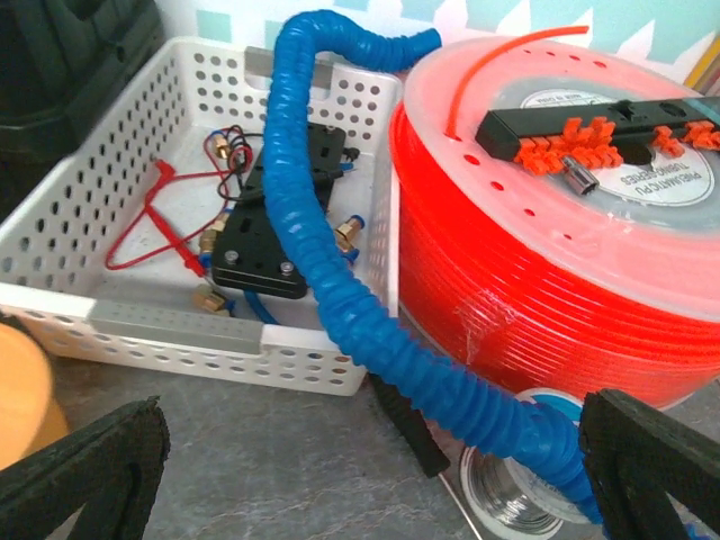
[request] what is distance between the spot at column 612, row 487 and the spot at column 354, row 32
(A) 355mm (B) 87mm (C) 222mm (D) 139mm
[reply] A
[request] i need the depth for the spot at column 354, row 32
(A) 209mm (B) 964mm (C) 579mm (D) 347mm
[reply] D
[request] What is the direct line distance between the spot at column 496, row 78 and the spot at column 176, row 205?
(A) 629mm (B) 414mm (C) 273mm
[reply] C
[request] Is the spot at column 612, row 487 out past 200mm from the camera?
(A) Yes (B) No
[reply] B
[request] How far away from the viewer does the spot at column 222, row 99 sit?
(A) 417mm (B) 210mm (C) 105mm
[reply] A
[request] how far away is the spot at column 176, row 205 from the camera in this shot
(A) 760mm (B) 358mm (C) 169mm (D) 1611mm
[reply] B
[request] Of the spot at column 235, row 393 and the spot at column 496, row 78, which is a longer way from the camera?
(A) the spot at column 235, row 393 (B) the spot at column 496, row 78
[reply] B
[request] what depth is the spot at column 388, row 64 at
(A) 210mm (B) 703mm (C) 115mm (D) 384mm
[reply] D
